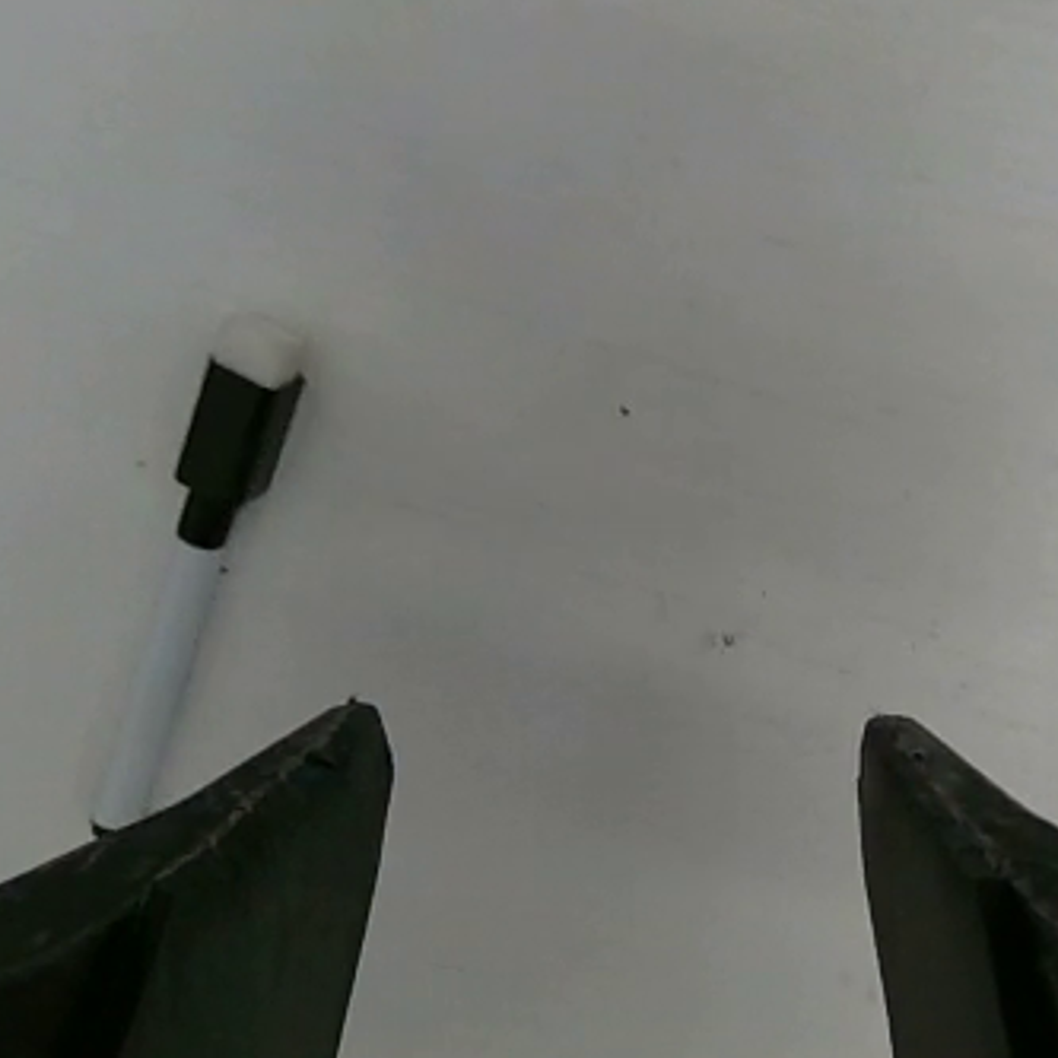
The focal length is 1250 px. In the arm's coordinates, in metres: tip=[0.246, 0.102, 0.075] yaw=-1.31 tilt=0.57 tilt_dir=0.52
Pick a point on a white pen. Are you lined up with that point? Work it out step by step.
White pen: at (169, 649)
Spot straight below the gripper: (696, 581)
Gap right in the image ≈ -0.097 m
Gap up in the image ≈ -0.018 m
Image right, in the arm's axes = (cos(yaw), sin(yaw)) = (cos(-1.31), sin(-1.31)) = (0.258, -0.966)
Image up, in the arm's axes = (-sin(yaw), cos(yaw)) = (0.966, 0.258)
Move = gap right × image right + gap up × image up = -0.097 × (0.258, -0.966) + (-0.018) × (0.966, 0.258) = (-0.042, 0.089) m
Target = tip + move = (0.246, 0.102) + (-0.042, 0.089) = (0.204, 0.191) m
Length of the move = √((-0.042)² + 0.089²) = 0.098 m
Lined up (within 0.02 m)? 0.098 ≥ 0.02, so no
